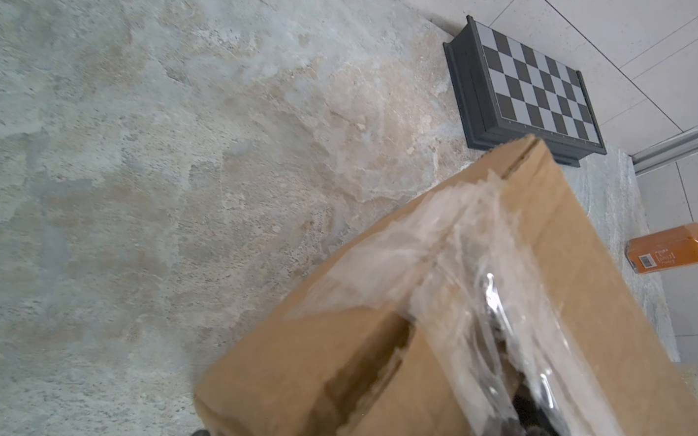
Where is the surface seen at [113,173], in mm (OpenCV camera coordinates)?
(-130, -21, 194)

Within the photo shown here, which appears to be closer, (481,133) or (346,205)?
(346,205)

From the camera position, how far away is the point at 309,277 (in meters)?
0.225

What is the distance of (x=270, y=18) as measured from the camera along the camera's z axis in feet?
0.942

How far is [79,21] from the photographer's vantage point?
21.5cm

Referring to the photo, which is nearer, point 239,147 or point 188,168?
point 188,168

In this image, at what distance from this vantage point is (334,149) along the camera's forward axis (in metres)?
0.275

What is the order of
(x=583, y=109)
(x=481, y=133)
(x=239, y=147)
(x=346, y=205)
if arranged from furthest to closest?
(x=583, y=109)
(x=481, y=133)
(x=346, y=205)
(x=239, y=147)

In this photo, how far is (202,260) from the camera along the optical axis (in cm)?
20.0

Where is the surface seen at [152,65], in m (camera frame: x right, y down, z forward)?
(-0.123, -0.088, 0.227)

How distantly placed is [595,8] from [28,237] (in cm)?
57.8

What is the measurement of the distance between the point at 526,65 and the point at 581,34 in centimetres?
11.3

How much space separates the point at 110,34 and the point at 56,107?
57 mm

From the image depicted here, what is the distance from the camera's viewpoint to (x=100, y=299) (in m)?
0.171

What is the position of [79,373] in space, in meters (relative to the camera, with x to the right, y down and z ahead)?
(-0.128, 0.070, 0.157)

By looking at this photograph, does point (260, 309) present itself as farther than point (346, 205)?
No

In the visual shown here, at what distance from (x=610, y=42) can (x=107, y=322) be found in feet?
2.027

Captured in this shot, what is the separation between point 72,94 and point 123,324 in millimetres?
123

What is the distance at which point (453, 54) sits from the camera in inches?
15.57

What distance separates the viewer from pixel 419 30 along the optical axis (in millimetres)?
387

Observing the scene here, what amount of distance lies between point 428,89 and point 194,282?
291 mm

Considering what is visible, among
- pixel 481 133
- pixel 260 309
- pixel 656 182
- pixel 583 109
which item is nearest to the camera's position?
pixel 260 309

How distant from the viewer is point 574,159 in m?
0.480
